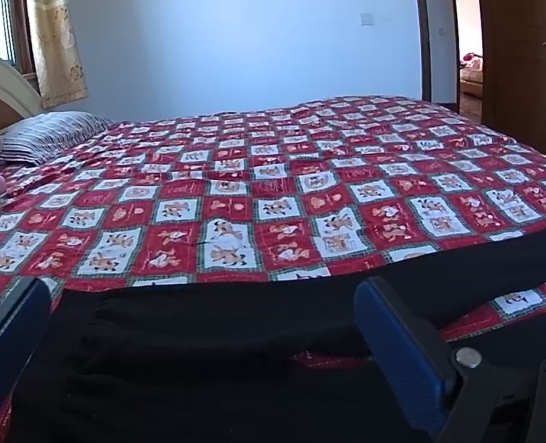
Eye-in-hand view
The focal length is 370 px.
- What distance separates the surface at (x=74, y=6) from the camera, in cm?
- 187.9 cm.
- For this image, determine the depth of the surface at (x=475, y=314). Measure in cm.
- 37.9 cm.
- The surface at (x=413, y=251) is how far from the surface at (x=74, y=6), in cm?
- 252.4 cm.
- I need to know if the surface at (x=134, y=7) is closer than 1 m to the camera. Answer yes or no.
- No.
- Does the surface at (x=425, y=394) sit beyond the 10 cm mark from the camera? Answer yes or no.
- No.
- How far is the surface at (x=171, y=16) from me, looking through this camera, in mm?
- 2035 mm.
